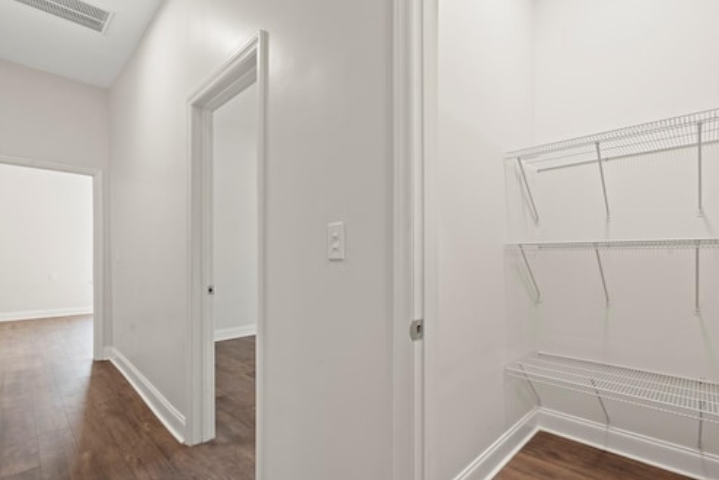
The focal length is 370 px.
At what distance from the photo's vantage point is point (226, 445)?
6.81 ft

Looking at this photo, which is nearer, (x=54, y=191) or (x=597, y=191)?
(x=597, y=191)

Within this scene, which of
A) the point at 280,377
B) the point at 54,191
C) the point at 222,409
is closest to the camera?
the point at 280,377

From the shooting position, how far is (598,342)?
1876mm

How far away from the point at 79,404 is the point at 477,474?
281 cm

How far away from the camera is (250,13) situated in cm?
174

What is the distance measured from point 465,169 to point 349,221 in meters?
0.74

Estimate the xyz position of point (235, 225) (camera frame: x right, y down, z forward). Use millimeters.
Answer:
(-1580, -163, 5013)

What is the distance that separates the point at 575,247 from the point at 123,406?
318 centimetres

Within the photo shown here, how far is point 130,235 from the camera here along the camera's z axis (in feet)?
10.9

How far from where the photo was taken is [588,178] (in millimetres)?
1966

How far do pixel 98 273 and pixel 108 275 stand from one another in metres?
0.10

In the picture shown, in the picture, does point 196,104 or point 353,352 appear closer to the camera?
point 353,352

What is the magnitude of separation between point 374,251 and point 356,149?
325 millimetres

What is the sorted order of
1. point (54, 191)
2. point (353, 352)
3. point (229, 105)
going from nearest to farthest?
point (353, 352), point (229, 105), point (54, 191)

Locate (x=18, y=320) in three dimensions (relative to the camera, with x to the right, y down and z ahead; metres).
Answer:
(-5.34, 1.31, 6.31)

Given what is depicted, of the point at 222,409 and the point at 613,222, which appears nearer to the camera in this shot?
the point at 613,222

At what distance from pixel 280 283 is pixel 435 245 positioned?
2.22ft

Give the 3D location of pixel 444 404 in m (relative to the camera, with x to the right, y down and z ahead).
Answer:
(0.36, 0.68, 1.43)

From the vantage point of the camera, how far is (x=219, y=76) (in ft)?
6.30

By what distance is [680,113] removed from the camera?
5.55 feet

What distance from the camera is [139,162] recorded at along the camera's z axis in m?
3.15

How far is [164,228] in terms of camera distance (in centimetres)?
257
